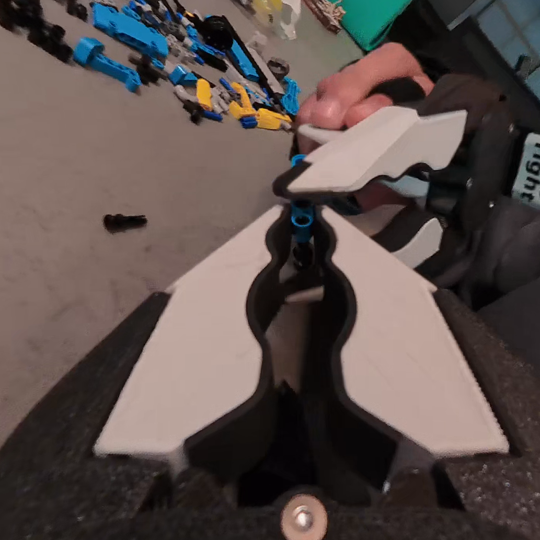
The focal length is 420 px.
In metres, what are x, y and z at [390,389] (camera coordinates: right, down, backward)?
(0.021, 0.020, -0.072)

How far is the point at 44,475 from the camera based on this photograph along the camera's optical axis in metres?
0.065

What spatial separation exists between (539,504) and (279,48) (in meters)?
0.690

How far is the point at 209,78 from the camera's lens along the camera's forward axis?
40.4 centimetres

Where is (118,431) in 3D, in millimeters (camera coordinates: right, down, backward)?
(-23, 25, -70)

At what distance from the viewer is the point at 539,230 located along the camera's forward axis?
0.362 meters

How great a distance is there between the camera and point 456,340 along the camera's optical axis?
0.262 feet

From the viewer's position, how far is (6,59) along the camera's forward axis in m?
0.240

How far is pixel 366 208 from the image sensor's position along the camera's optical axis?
0.237m

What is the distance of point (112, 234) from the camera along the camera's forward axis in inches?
8.82

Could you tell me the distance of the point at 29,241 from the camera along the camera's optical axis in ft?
0.631

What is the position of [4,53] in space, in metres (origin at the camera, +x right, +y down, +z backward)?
(-0.143, -0.120, -0.241)

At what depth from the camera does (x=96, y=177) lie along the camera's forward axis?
238mm
